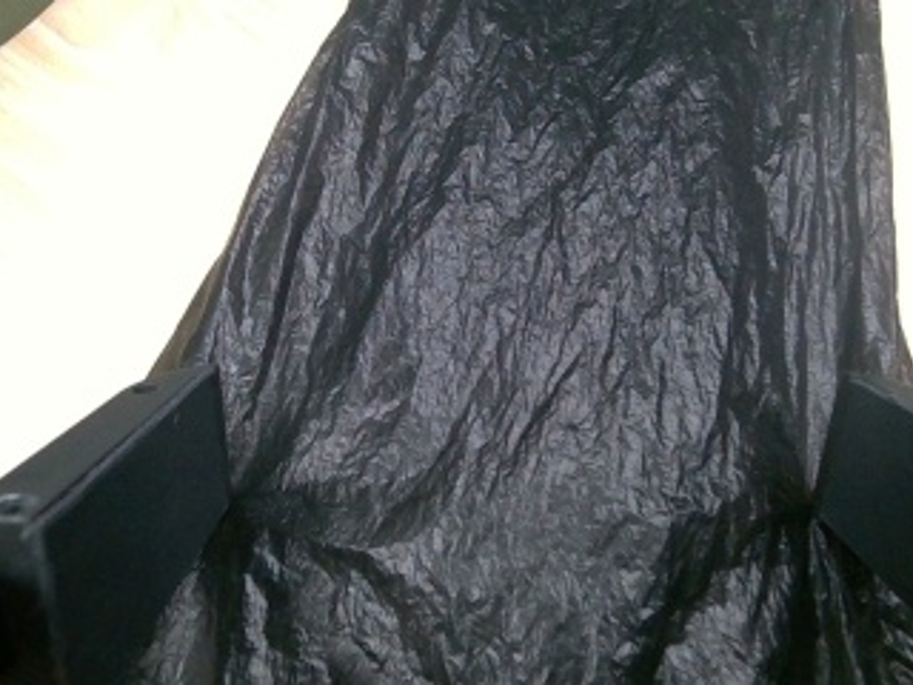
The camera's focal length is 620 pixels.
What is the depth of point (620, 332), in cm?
9.6
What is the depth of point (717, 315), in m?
0.096
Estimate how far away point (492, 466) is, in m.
0.089
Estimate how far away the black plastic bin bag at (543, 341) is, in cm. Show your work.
Physical size ≈ 12.2 cm
Opposite edges: (172, 341), (903, 341)
Size in the image = 903 - 172 = 731 px
Distance from the camera = focal length × physical size / size in the image = 620 × 12.2 / 731 = 10.3 cm
